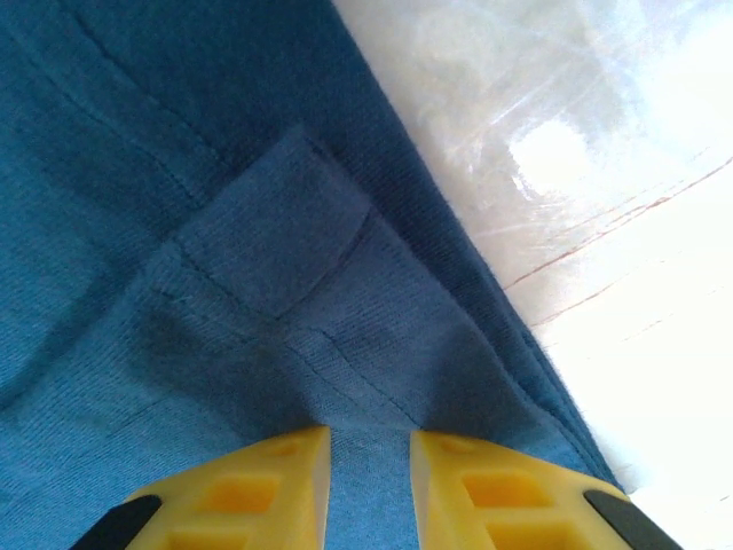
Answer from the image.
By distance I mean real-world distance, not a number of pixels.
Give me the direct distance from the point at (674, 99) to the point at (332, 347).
Roughly 5.4 centimeters.

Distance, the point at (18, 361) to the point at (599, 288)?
Roughly 9.1 centimeters.

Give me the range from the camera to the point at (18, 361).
Roughly 6.7 centimeters.

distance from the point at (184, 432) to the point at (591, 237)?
Roughly 7.3 centimeters.

